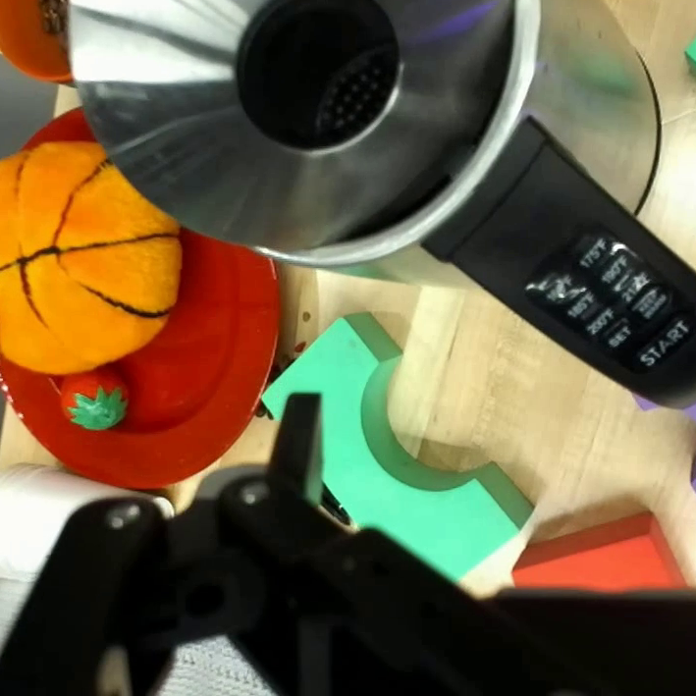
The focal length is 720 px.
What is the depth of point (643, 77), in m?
0.34
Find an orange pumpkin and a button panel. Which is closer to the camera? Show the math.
Orange pumpkin: at (64, 254), depth ≈ 40.0 cm
Button panel: at (615, 294), depth ≈ 19.0 cm
Comparison: 19.0 < 40.0
Closer to the camera: button panel
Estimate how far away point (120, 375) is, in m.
0.51
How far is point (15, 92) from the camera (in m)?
1.79
